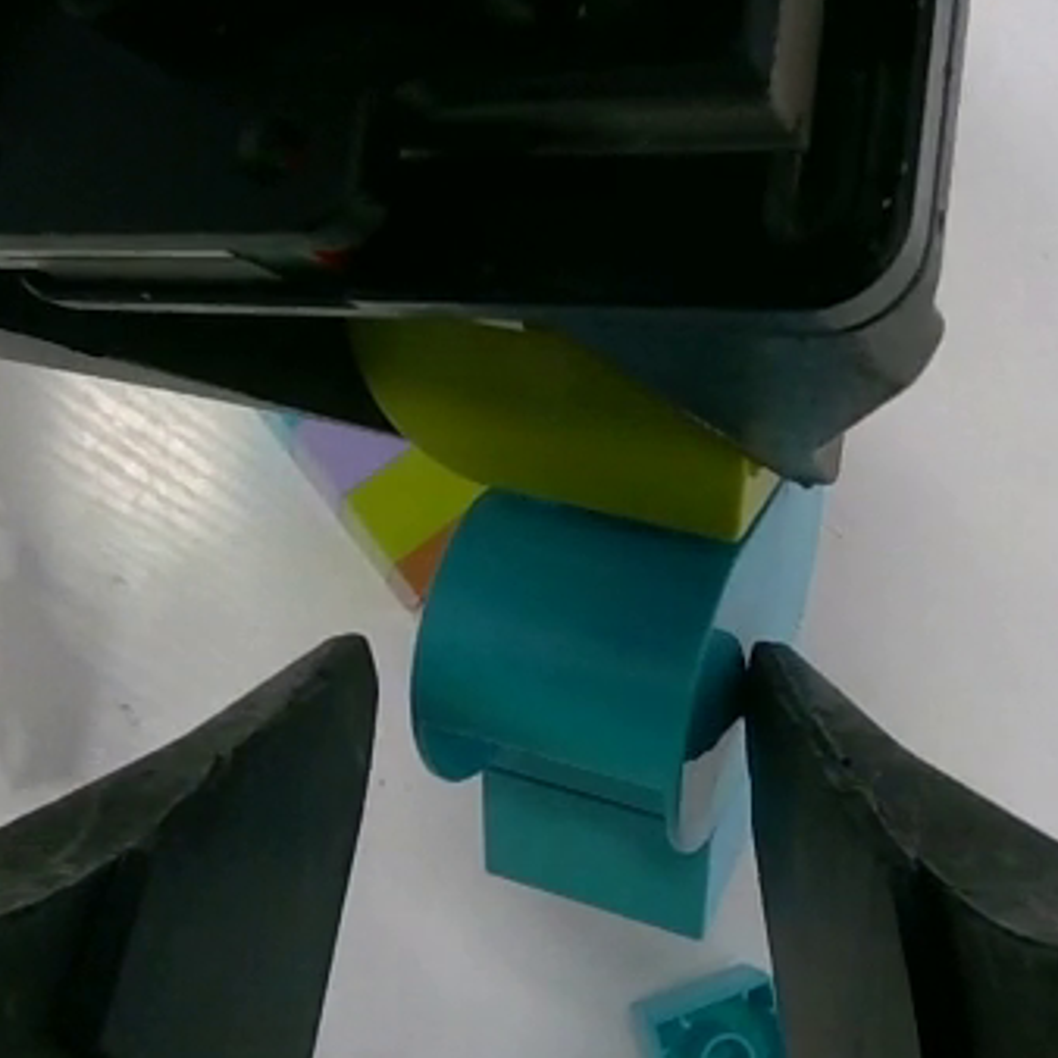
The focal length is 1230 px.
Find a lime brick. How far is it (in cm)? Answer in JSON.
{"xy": [555, 433], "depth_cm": 12.7}
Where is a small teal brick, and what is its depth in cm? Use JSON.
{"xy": [712, 1056], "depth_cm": 28.5}
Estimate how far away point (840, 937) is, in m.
0.10
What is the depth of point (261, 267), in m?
0.07
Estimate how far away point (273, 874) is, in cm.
11.4
